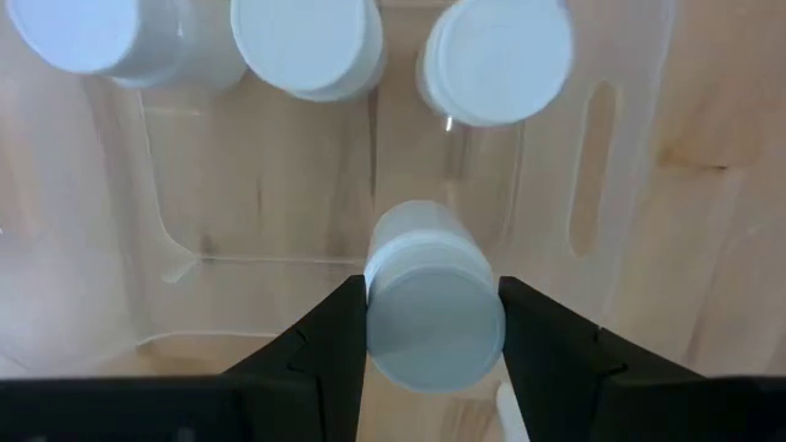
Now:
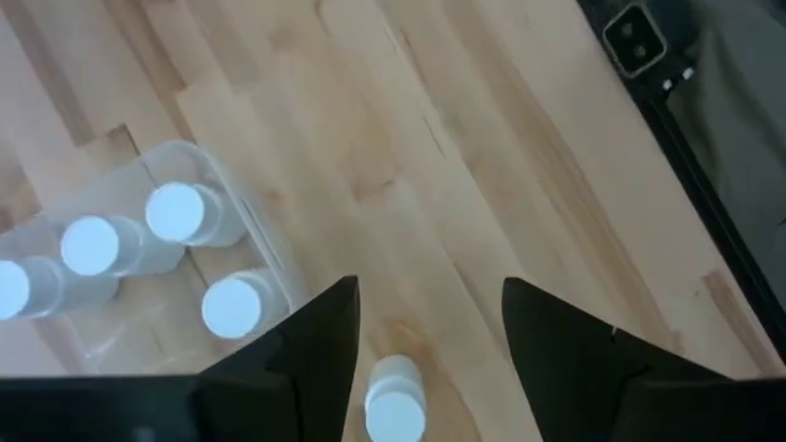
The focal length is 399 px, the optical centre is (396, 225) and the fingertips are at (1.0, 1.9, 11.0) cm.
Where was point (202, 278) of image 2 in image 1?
[372, 140]
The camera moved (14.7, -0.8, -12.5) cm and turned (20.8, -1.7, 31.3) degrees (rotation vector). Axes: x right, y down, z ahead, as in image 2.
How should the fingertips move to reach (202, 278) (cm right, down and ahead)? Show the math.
In image 1: (372, 140)
Lens distortion: small
With the camera's turn undone = (372, 140) rotated by (-20.8, 1.7, -31.3) degrees = (382, 301)
Shift in x = 382 - 202 = 180 px
Pixels from centre = 382 - 396 = -14 px
Depth = (focal length * move right - pixels from centre * move ahead) / shift = (399 * 14.7 - (-14) * (-12.5)) / 180 = (5865.3 - 175) / 180 = 5690.3 / 180 = 31.6 cm
Right of the camera ≈ -15.6 cm
Down from the camera ≈ 4.2 cm
Offset = (right, down, depth) - fingertips = (-15.6, 4.2, 31.6) - (1.0, 1.9, 11.0) = (-16.6, 2.3, 20.6) cm
Would closing now pinch that exact spot? no
